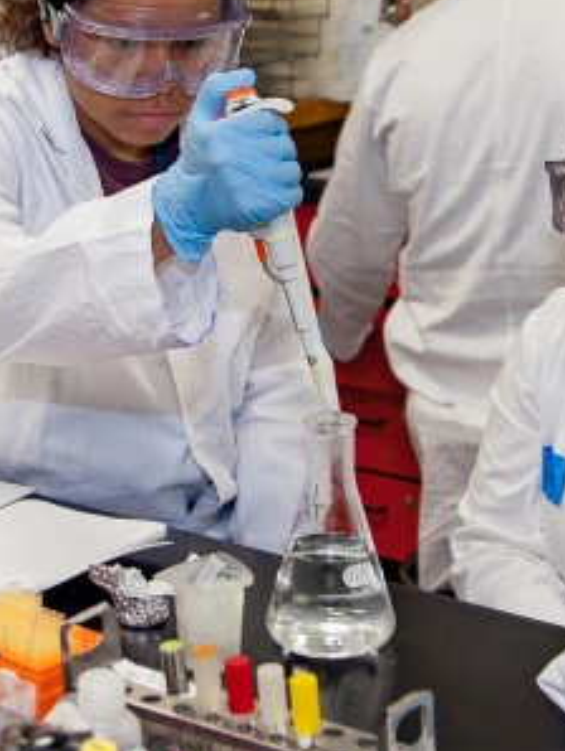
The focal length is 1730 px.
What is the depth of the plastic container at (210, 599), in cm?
162.4
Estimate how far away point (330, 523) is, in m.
1.65
